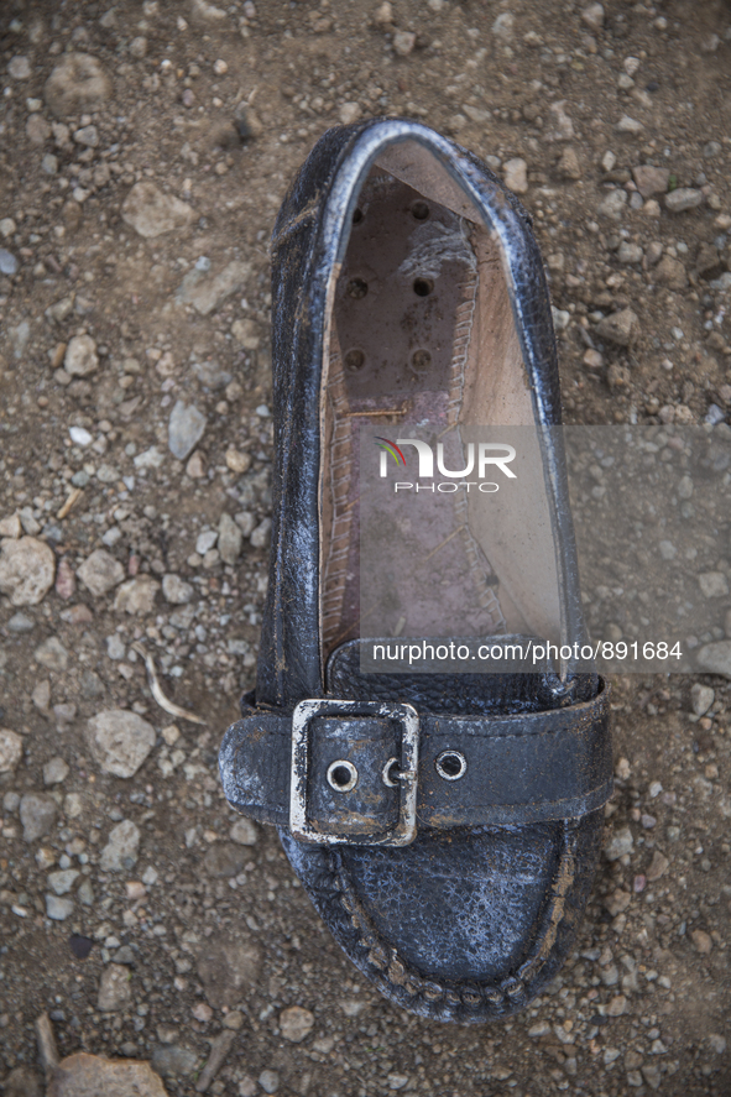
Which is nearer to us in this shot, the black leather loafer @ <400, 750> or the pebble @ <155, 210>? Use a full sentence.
Of the black leather loafer @ <400, 750> and the pebble @ <155, 210>, the lower depth value goes to the black leather loafer.
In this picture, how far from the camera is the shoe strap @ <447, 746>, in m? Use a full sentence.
From where the picture was taken, the shoe strap @ <447, 746> is about 0.241 metres away.
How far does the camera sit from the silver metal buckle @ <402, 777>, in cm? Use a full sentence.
The distance from the camera to the silver metal buckle @ <402, 777> is 23.8 centimetres.
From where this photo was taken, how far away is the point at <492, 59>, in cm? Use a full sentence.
The camera sees the point at <492, 59> at a depth of 32.9 centimetres.
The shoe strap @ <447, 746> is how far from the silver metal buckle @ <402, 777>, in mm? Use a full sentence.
The distance of the silver metal buckle @ <402, 777> from the shoe strap @ <447, 746> is about 13 millimetres.
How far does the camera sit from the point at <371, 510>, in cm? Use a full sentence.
In camera coordinates, the point at <371, 510> has a depth of 30.7 centimetres.
